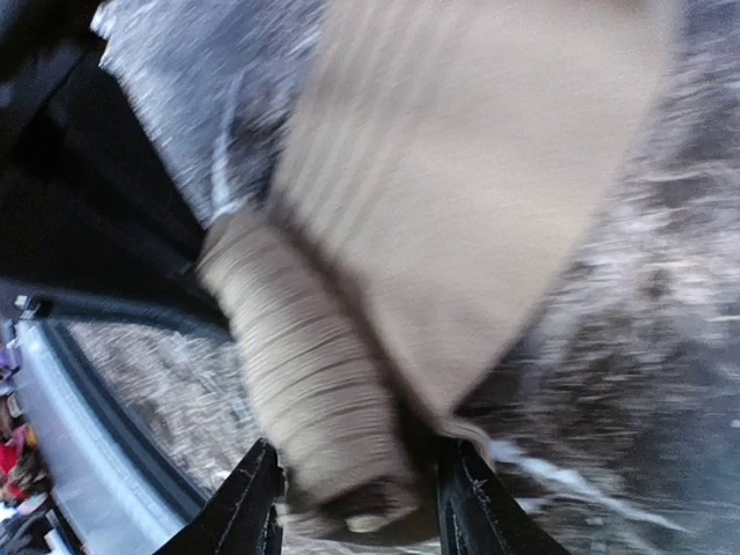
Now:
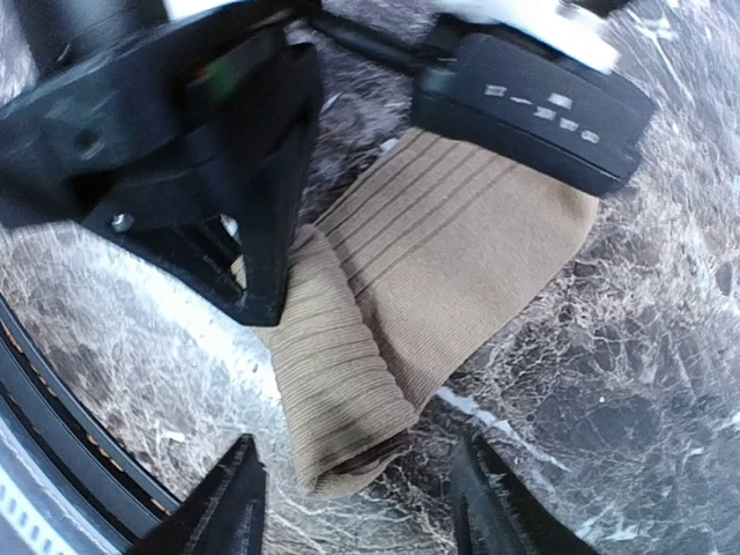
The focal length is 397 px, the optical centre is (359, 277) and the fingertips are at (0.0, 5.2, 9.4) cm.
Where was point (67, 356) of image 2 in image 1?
[141, 407]
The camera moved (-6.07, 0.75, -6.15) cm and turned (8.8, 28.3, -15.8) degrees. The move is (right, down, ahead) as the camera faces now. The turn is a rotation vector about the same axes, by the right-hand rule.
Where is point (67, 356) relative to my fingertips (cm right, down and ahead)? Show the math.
Same point in image 1: (141, 407)
Lens distortion: significant, but it mostly cancels in the depth
Corrected for the turn = (141, 407) rotated by (-8.8, -28.3, 15.8) degrees = (-372, 439)
Parallax in x = -372 − 67 = -439 px
Pixels from centre = -372 − 359 = -731 px
Depth = (focal length × move right − pixels from centre × move ahead) / parallax = (397 × (-6.07) − (-731) × (-6.15)) / (-439) = (-2409.79 − 4495.65) / (-439) = -6905.44 / (-439) = 15.7 cm
Right of the camera ≈ -14.4 cm
Down from the camera ≈ 3.9 cm
From the fingertips = (right, down, depth) − fingertips = (-14.4, 3.9, 15.7) − (0.0, 5.2, 9.4) = (-14.4, -1.3, 6.3) cm
Would the fingertips close on that exact spot? no
